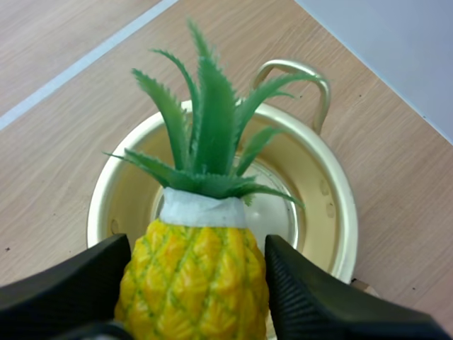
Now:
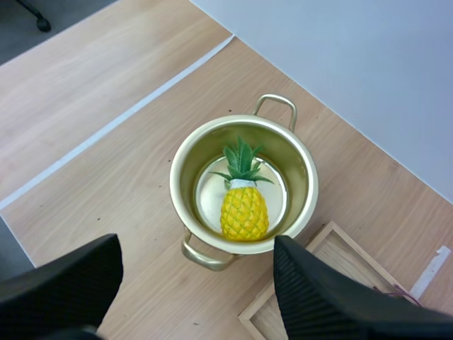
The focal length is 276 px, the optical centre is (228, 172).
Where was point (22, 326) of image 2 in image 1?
on the gripper
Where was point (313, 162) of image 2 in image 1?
[352, 198]
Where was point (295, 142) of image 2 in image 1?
[322, 154]
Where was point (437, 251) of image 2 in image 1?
out of view
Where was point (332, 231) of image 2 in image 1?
hidden
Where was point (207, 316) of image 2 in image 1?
out of view
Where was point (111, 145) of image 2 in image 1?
[35, 130]
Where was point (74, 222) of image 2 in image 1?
out of view
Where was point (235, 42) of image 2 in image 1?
out of view
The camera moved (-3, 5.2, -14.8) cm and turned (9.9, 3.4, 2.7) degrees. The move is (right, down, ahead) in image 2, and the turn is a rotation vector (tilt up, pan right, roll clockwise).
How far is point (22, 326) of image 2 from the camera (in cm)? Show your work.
In image 1: it moves with the camera, so can't triangulate
Depth by eye ≈ 6.3 cm
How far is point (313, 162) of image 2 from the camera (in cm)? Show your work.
In image 1: (352, 198)
Lens distortion: small
Corrected for the turn = (352, 198) rotated by (-9.9, -3.4, -2.7) degrees = (338, 240)
Parallax in y = 240 - 162 = 78 px
Pixels from centre = 240 - 172 = 68 px
Depth = (focal length × move down - pixels from centre × move ahead) / parallax = (276 × 5.2 - 68 × (-14.8)) / 78 = (1435.2 - (-1006.4)) / 78 = 2441.6 / 78 = 31.3 cm
